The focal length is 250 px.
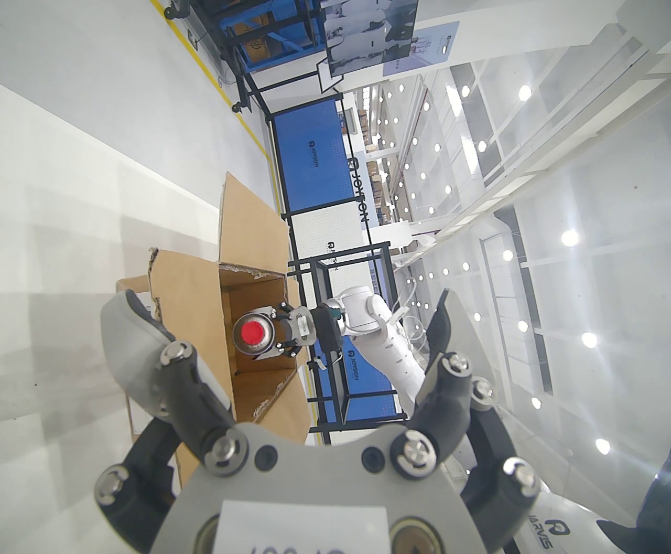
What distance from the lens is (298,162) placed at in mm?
3507

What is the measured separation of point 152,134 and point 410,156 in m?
5.606

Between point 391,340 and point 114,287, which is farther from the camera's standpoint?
point 391,340

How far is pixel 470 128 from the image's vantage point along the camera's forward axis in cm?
427.6

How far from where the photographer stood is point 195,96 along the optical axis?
1.833 meters

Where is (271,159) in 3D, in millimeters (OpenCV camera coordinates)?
(-688, -1696, 3464)

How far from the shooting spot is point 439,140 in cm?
485.2

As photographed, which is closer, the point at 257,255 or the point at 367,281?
the point at 257,255

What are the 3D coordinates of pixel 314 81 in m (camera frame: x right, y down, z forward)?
(-0.076, -2.594, 3.161)

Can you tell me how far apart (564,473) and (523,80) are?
6157mm

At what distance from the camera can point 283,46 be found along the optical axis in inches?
103.35

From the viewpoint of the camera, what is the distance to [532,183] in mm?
3840

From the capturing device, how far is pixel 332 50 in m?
2.227

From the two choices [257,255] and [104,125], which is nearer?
[257,255]

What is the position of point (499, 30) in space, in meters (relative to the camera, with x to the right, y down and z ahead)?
(2.029, -2.838, 2.542)

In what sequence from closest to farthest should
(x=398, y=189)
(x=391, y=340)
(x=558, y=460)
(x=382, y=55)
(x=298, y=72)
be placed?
(x=391, y=340) → (x=382, y=55) → (x=298, y=72) → (x=558, y=460) → (x=398, y=189)

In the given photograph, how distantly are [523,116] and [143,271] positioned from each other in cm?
521.1

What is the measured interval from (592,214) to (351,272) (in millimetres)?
3379

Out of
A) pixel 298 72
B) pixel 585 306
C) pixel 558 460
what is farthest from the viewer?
pixel 558 460

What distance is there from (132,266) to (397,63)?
385.9cm

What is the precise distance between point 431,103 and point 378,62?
3.020m

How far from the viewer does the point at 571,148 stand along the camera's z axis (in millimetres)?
3256

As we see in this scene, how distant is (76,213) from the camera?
297 millimetres
